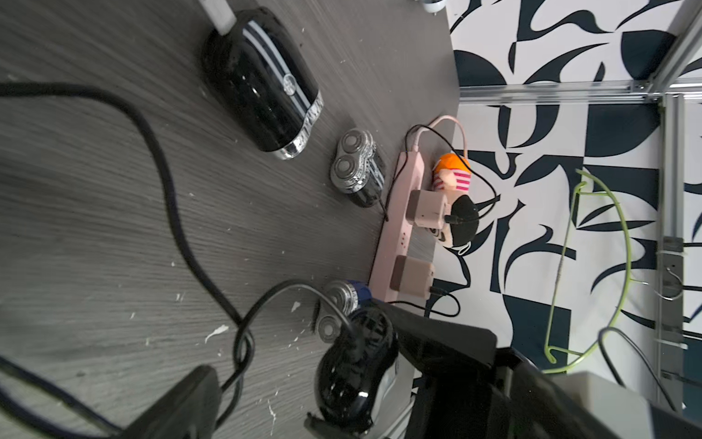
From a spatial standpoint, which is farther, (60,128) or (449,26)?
(449,26)

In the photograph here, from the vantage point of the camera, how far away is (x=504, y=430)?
0.159m

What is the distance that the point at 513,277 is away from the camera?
70.1 centimetres

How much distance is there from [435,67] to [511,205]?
1.227ft

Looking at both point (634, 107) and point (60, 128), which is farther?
point (634, 107)

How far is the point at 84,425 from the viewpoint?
0.134 m

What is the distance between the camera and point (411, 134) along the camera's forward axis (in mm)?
473

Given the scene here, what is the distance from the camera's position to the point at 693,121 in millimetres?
630

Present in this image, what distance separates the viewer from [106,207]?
129 millimetres

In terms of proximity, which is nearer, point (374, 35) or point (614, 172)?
point (374, 35)

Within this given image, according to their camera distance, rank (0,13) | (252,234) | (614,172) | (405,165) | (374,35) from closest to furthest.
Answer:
(0,13), (252,234), (374,35), (405,165), (614,172)

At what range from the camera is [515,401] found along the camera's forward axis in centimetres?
9.0

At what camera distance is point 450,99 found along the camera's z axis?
0.699m

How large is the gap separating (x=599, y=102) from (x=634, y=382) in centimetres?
56.6

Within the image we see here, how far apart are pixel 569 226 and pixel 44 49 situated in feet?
2.712

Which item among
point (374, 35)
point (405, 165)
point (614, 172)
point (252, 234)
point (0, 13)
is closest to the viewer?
point (0, 13)

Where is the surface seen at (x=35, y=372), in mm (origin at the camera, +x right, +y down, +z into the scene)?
(-114, 51, 117)

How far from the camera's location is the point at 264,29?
0.148 meters

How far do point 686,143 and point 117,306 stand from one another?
968 millimetres

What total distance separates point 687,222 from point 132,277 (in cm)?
90.1

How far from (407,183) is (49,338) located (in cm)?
35.7

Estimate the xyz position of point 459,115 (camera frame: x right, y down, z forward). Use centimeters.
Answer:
(30.4, -27.4, 84.6)

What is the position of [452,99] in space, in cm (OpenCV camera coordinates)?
(24.6, -26.9, 72.5)
